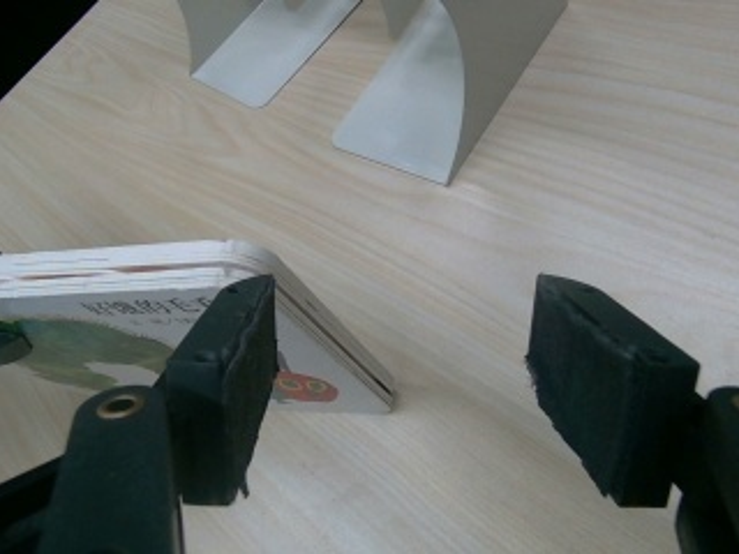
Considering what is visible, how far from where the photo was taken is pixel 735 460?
0.190 ft

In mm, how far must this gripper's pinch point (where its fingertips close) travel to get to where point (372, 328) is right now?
128

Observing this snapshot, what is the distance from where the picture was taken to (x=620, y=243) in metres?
0.221

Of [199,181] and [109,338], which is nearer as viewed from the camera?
[109,338]

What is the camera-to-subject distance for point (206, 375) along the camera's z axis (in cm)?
6.9

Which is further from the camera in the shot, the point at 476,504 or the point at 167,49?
the point at 167,49

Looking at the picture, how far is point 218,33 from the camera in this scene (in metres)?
0.376

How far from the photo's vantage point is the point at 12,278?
0.128 meters

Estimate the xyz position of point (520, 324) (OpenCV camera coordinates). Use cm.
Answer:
(6.6, 2.1, 21.9)

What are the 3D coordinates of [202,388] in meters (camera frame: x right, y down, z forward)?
(-0.023, 0.016, 0.069)

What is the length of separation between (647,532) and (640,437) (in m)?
0.135

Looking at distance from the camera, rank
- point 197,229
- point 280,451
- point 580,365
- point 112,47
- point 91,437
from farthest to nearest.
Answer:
point 112,47 > point 197,229 > point 280,451 > point 580,365 > point 91,437

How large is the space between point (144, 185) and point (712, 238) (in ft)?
1.065

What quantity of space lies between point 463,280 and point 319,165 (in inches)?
4.57

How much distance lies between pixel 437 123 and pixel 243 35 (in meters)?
0.190

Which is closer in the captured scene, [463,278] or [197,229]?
[463,278]

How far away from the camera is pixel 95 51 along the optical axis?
43.7 centimetres

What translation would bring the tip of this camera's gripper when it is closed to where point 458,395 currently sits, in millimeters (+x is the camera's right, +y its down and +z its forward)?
(31, 44, 101)

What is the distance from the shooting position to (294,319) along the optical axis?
0.456 ft

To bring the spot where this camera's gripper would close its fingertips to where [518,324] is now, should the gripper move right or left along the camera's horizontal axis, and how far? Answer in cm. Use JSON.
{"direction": "right", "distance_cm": 5.8}

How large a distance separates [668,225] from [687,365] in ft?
0.579

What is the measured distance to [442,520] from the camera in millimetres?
195

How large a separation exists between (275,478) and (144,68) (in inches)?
13.60

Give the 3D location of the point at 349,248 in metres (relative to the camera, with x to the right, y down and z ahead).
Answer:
(-0.010, -0.015, 0.264)

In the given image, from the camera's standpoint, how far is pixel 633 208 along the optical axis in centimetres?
22.6

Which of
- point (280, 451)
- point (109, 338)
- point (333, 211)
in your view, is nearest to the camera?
point (109, 338)

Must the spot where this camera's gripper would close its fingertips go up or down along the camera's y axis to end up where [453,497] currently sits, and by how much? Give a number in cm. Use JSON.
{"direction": "down", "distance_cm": 8.0}
